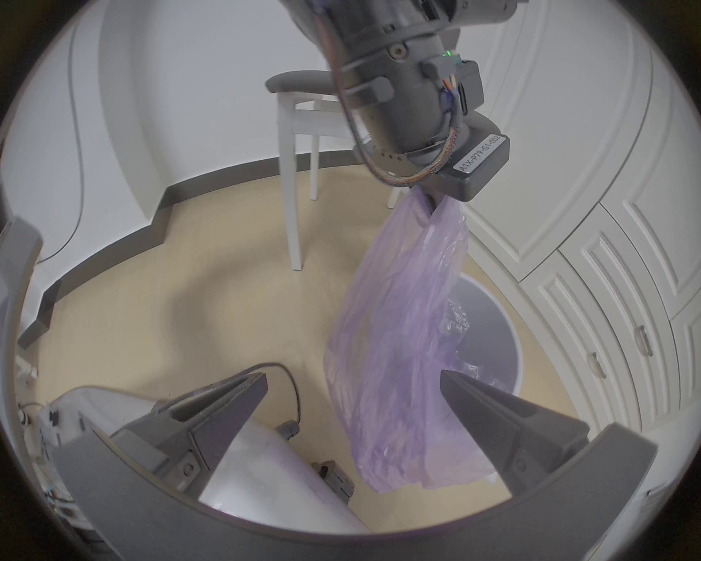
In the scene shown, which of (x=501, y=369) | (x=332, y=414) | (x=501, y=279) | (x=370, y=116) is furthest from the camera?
(x=501, y=279)

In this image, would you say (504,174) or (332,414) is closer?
(332,414)

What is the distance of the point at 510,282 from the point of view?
0.541m

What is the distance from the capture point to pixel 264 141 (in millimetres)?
686

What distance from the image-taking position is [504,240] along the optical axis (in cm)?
51.7

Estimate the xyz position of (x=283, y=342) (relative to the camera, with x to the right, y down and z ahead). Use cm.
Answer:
(-14.8, 13.6, 39.6)

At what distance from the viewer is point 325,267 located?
54.0 cm

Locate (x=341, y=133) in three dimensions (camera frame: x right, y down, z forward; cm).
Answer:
(-1.3, -22.8, 24.4)

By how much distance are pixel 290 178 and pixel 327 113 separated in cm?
13.0

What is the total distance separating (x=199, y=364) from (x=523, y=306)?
97.6 cm

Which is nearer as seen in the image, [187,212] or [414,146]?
[414,146]

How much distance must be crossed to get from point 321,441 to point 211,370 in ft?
0.916

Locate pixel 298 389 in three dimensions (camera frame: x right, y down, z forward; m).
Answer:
(-0.104, 0.219, 0.344)

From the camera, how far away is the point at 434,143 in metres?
0.086

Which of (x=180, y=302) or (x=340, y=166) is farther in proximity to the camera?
(x=340, y=166)

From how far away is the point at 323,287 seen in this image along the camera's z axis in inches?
19.63

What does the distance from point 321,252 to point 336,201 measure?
0.297 m

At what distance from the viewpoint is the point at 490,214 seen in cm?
52.7

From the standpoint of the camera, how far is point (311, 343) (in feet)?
1.330

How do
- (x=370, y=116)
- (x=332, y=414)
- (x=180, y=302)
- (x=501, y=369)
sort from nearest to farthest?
1. (x=370, y=116)
2. (x=501, y=369)
3. (x=332, y=414)
4. (x=180, y=302)

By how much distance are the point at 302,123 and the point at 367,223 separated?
0.479m

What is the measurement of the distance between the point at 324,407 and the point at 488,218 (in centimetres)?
73.2

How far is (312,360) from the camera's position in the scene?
38.3 centimetres
